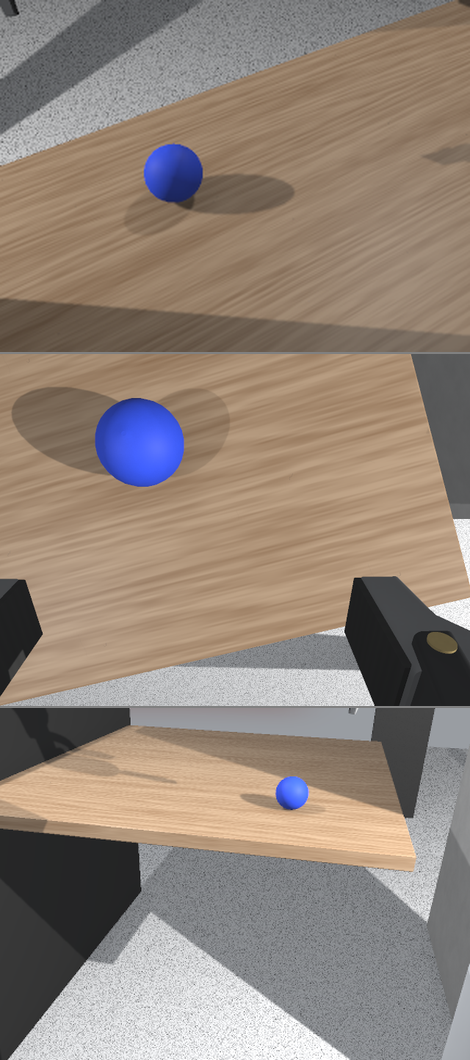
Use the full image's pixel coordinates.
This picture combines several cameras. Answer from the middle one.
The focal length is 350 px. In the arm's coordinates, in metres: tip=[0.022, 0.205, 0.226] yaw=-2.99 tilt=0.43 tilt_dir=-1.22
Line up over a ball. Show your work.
Ball: pixel (139, 442)
Spot straight below the gripper: (243, 542)
Gap right in the picture: about -0.068 m
Gap up in the picture: about 0.073 m
Picture right, in the arm's axes = (cos(yaw), sin(yaw)) = (cos(-2.99), sin(-2.99)) = (-0.989, -0.151)
Picture up, in the arm's axes = (-sin(yaw), cos(yaw)) = (0.151, -0.989)
Move = gap right * picture right + gap up * picture up = -0.068 * (-0.989, -0.151) + 0.073 * (0.151, -0.989) = (0.078, -0.062) m
New position = tip + move = (0.022, 0.205) + (0.078, -0.062) = (0.100, 0.143) m
Distance to move = sqrt(0.078^2 + (-0.062)^2) = 0.100 m
Already lined up (within 0.02 m)? 0.100 >= 0.02, so no
